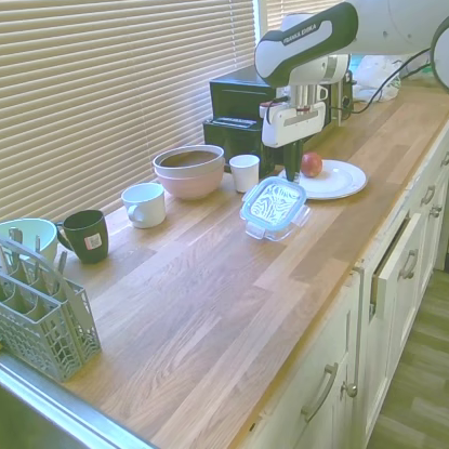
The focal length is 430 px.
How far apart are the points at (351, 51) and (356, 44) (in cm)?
1.8
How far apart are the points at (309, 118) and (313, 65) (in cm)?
20.0
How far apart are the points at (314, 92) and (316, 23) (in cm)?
25.7
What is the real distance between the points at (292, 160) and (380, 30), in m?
0.415
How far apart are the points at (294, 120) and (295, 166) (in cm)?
10.9
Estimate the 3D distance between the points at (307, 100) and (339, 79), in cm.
9.2
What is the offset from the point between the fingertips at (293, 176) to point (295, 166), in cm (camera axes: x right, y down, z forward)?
0.3, -2.4, -2.3
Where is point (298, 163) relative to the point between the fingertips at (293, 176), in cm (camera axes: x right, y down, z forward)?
0.9, -2.9, -1.8
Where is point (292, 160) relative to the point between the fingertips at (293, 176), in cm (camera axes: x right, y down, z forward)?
-0.4, -3.5, -3.1
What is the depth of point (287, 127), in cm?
88.8
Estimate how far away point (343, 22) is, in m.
0.599
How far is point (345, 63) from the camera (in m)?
0.787
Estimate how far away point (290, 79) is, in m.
0.761
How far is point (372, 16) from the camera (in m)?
0.580
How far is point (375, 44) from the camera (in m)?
0.600
